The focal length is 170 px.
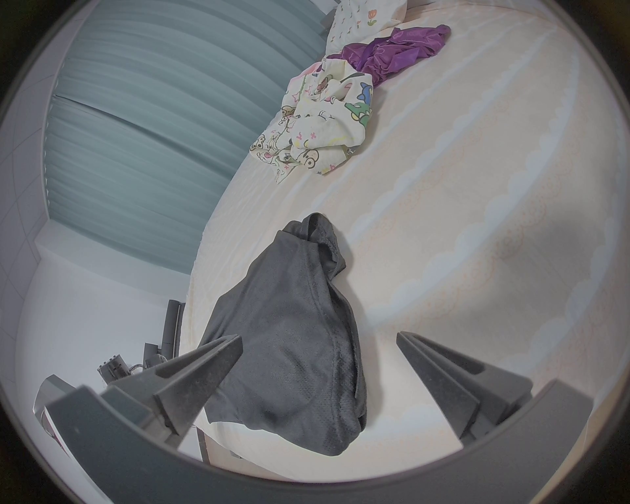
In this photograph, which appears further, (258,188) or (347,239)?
(258,188)

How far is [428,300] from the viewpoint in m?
0.10

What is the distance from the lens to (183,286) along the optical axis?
206.0 centimetres

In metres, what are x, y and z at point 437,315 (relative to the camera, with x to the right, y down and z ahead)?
(0.077, 0.040, 0.089)

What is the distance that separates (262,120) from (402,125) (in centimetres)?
145.4

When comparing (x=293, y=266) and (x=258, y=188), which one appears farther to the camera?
(x=258, y=188)

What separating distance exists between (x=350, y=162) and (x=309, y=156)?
0.06 metres

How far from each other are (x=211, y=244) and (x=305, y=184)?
727 millimetres

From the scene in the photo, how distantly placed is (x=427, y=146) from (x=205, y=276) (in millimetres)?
805

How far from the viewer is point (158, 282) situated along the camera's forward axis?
179.6 centimetres

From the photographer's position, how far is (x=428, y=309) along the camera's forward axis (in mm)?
94

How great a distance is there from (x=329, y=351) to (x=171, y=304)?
2625 mm

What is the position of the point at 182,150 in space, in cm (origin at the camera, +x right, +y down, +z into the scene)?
(-113.5, -88.1, 109.7)

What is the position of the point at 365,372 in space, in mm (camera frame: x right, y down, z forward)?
(36, 85, 104)

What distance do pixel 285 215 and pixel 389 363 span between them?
0.24 meters

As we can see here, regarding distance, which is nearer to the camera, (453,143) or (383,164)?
(453,143)

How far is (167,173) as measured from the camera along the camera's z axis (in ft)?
3.89

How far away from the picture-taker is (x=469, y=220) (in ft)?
0.29

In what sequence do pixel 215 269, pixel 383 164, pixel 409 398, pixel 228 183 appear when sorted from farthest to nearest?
pixel 228 183 > pixel 215 269 > pixel 383 164 > pixel 409 398

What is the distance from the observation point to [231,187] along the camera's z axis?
3.106ft

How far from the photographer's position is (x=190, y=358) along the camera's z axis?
0.06 m

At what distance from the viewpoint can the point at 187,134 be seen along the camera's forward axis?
1.02m

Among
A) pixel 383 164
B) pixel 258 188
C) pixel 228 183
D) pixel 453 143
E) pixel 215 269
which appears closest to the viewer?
pixel 453 143
